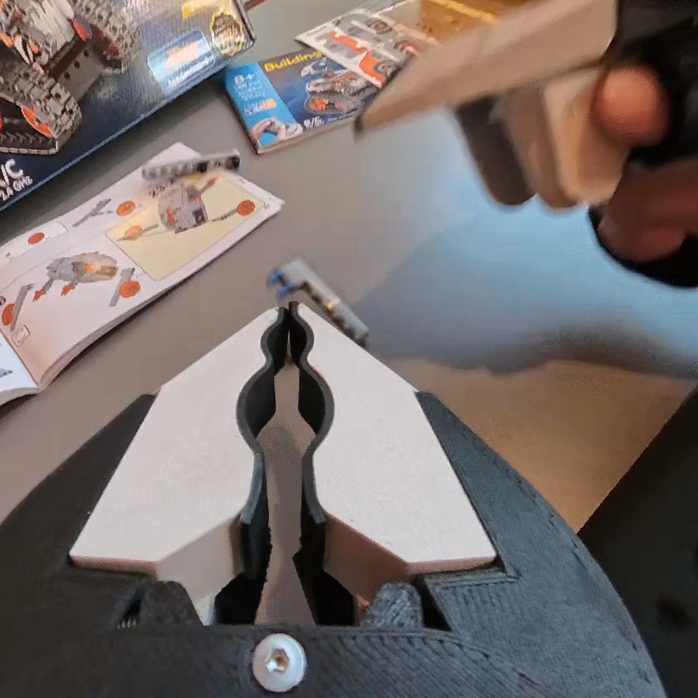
(1) How far is the grey table at (423, 220) from where the picture was taken? A rough figure will do.
Solution: Along the camera's viewing axis, the grey table at (423, 220) is 275 mm out.
(2) The point at (450, 197) vs the point at (290, 513): is the first one nearer the camera?
Solution: no
(3) distance camera the open instruction booklet at (18, 336)
A rough figure will do.
Solution: The open instruction booklet at (18, 336) appears at a camera distance of 238 mm.
